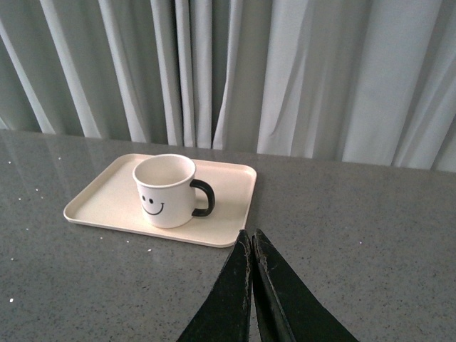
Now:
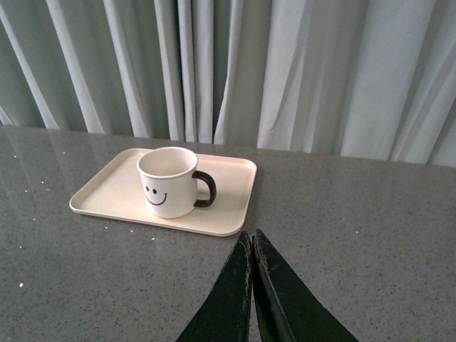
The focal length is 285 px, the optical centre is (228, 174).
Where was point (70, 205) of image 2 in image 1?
[65, 214]
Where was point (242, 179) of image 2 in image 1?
[242, 186]
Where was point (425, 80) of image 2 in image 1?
[430, 84]
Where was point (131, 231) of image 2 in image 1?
[127, 241]
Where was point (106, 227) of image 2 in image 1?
[101, 237]
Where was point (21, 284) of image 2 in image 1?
[11, 299]
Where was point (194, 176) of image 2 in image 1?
[192, 185]
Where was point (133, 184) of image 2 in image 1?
[130, 192]
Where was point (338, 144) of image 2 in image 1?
[339, 149]
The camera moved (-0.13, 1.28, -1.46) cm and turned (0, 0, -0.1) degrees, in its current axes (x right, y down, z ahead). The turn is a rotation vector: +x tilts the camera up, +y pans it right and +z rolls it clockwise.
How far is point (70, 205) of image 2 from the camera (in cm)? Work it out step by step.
Match in image 1: (65, 214)
Lens distortion: small
Corrected for the turn = (65, 214) rotated by (0, 0, 0.1) degrees = (65, 214)
Shift in y = 214 - 205 = 9 px, too small to triangulate
Estimated depth ≈ 47.7 cm
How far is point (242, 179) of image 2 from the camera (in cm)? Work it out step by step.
Match in image 1: (242, 186)
Lens distortion: small
Corrected for the turn = (242, 186) rotated by (0, 0, 0.1) degrees = (242, 186)
Shift in y = 186 - 179 = 7 px, too small to triangulate
Estimated depth ≈ 55.9 cm
